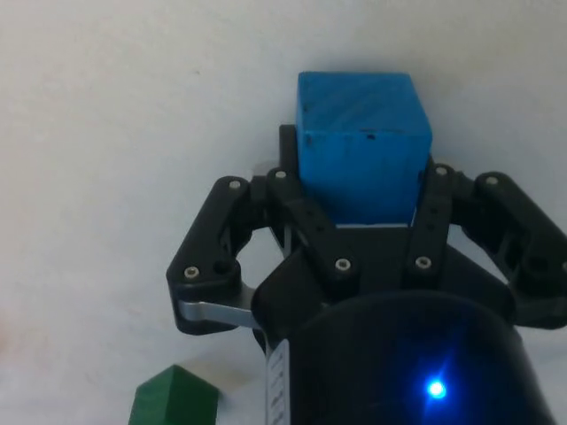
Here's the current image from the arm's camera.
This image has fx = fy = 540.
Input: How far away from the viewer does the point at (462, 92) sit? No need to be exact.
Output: It's 28 centimetres away.
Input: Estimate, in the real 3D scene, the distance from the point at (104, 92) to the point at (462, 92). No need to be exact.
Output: I get 19 centimetres.
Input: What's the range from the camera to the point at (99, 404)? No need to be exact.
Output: Its depth is about 47 centimetres.
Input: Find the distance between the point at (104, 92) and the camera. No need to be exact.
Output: 28 centimetres, roughly.
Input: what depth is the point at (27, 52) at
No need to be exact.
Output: The point at (27, 52) sits about 27 centimetres away.
